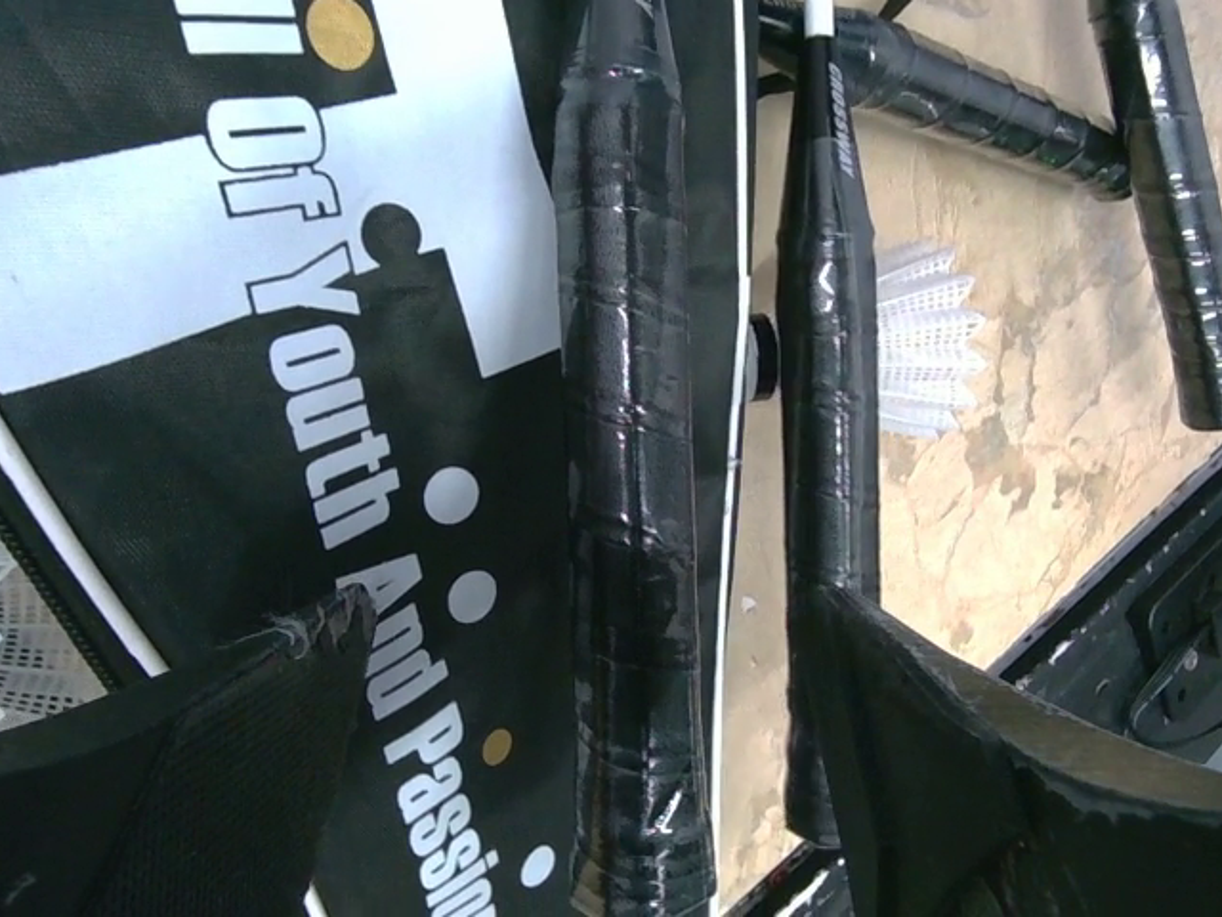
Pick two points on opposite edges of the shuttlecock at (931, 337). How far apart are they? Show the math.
Physical size ≈ 5.7 cm
Edge pixels: (931, 245), (931, 438)
Apparent size = 438 − 245 = 193 px
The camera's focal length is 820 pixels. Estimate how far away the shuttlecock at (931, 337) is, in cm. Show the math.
Distance from the camera = focal length × physical size ÷ apparent size = 820 × 5.7 ÷ 193 = 24.2 cm
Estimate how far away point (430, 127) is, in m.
0.148
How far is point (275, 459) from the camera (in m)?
0.142
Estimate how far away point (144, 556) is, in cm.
13.3
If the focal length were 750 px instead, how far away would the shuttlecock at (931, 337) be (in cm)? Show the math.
Distance from the camera = focal length × physical size ÷ apparent size = 750 × 5.7 ÷ 193 = 22.2 cm
